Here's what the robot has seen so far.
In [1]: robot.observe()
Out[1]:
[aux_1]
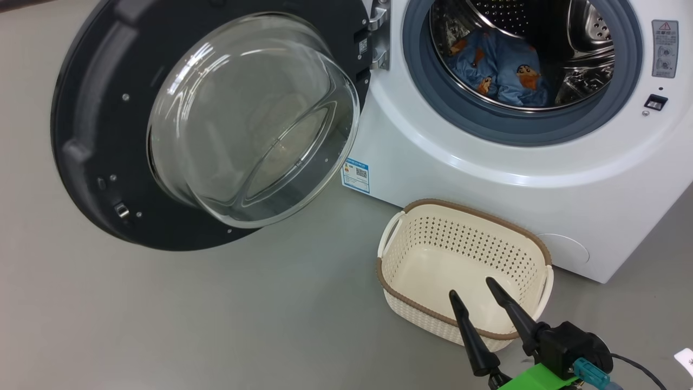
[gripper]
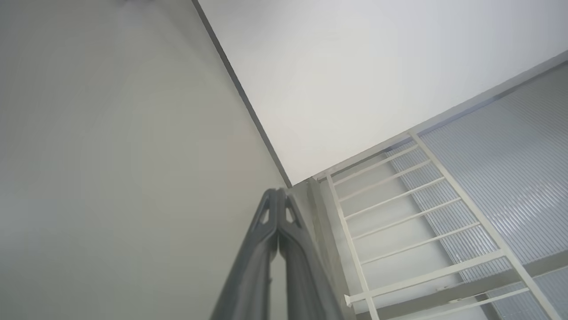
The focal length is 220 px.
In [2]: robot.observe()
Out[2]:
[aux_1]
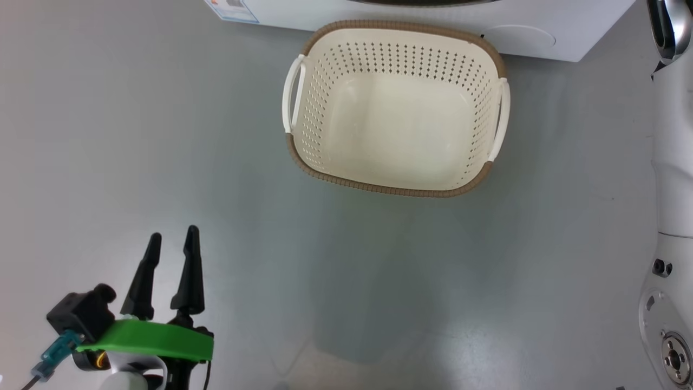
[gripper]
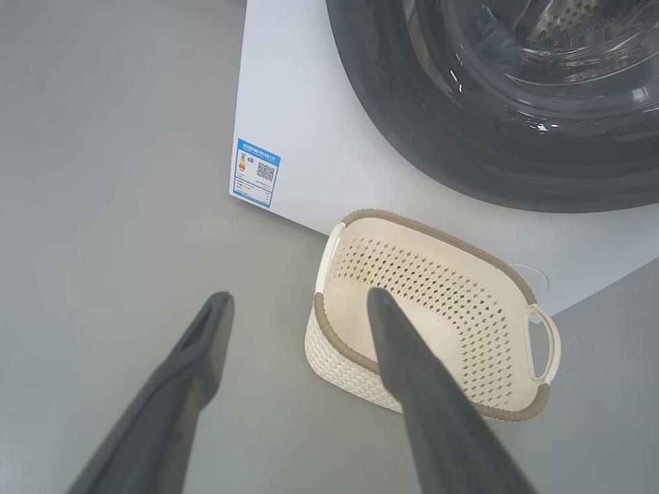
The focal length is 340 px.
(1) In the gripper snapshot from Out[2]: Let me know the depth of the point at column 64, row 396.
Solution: 317 mm
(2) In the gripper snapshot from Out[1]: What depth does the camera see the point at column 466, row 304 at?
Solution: 953 mm
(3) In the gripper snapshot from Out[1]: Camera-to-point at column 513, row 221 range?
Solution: 1044 mm
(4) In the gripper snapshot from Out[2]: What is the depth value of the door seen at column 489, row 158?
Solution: 333 mm
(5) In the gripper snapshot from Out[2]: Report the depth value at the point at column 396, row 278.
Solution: 505 mm
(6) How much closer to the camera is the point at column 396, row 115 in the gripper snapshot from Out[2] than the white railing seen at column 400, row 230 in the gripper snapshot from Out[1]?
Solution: 959 mm
